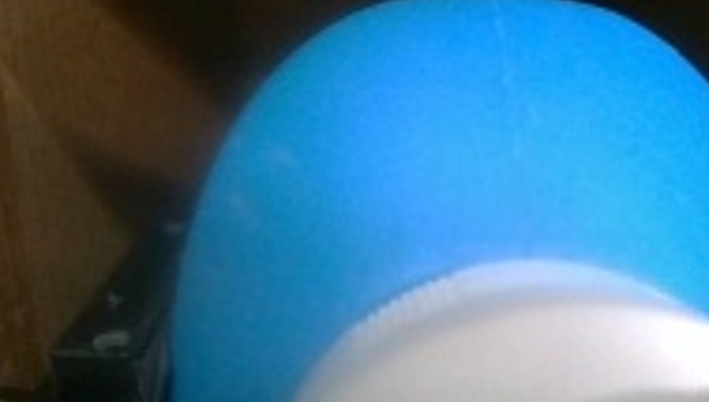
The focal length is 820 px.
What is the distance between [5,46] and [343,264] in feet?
0.165

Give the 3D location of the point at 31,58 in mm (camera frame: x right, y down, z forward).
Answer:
(-40, -18, 101)

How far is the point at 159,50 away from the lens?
0.492 feet

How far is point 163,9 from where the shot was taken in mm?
156

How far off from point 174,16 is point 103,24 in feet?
0.130

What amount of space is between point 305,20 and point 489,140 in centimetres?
14.8

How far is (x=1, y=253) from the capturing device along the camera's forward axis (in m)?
0.084

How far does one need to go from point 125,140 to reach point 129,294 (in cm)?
4.1

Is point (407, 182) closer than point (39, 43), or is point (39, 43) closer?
point (407, 182)

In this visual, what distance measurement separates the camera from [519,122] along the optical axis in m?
0.076

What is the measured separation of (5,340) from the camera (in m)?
0.079

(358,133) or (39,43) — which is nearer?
(358,133)

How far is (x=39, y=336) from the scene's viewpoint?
0.283 ft

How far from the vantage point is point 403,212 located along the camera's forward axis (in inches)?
2.91

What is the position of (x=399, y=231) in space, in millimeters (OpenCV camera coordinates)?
(4, 3, 74)

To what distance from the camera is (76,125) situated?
113 millimetres

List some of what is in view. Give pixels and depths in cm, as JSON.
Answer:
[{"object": "blue bottle", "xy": [497, 170], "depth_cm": 7.4}]
